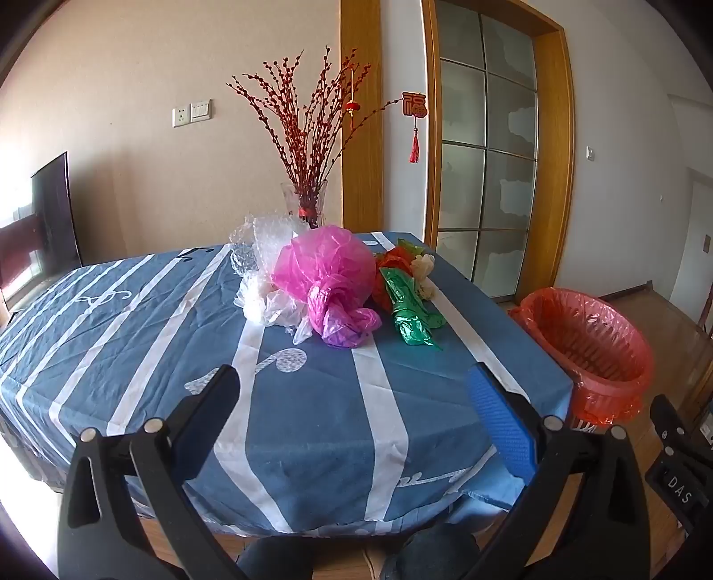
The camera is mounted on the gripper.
[request] Where along the depth axis is the desk at (312, 423), counting from the camera?
[reply] The camera depth at the desk at (312, 423) is 208mm.
[request] Which one is closer to the lens, the spot at (236, 129) or the spot at (295, 451), in this image?
[reply] Of the spot at (236, 129) and the spot at (295, 451), the lower depth value goes to the spot at (295, 451).
[request] Depth reading at the spot at (414, 314)?
[reply] Relative to the camera, the spot at (414, 314) sits at a depth of 299mm.
[request] Measure the desk at (312, 423) to the spot at (473, 255), straight line.
[reply] The estimated distance from the spot at (473, 255) to the desk at (312, 423) is 1656mm.
